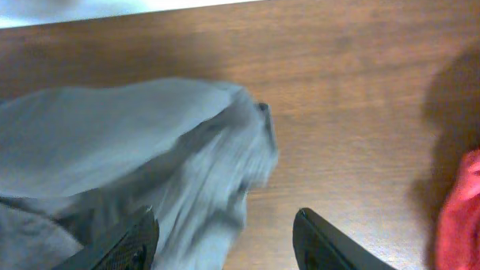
Question: If I wanted my jaws lined up with the cloth seen at <459, 242>, how far would I slide sideways?
Options: right: 23.3 cm | left: 23.3 cm
Answer: right: 23.3 cm

Question: How much approach distance remains between the fingertips and the cloth seen at <459, 242>?
Options: 4.1 cm | 2.5 cm | 11.4 cm | 6.8 cm
Answer: 11.4 cm

Question: If I want the jaws centered on the cloth seen at <459, 242> vertically in the wrist view, how far up or down do I go?
Options: down: 14.0 cm | up: 14.0 cm
Answer: down: 14.0 cm

